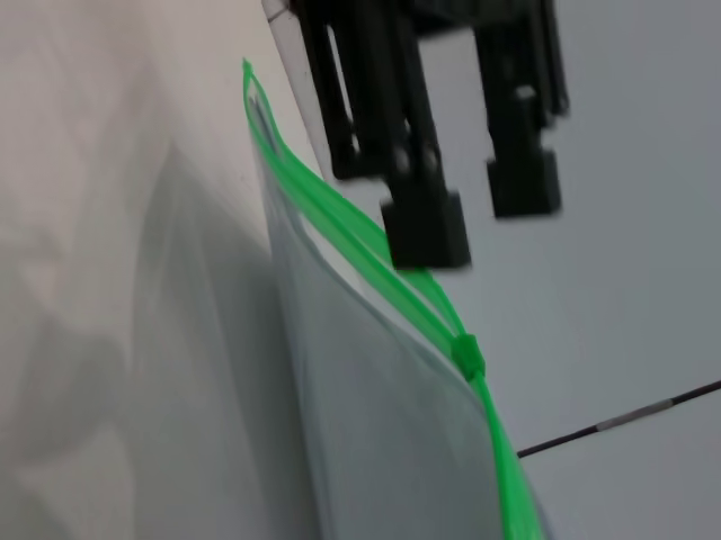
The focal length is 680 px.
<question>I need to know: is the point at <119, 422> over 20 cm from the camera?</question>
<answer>yep</answer>
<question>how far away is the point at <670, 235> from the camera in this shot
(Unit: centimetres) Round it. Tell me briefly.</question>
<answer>I'd estimate 42 cm.</answer>
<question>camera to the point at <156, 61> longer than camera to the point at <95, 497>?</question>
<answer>yep</answer>
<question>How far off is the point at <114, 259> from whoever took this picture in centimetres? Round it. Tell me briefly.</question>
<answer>Approximately 31 cm.</answer>
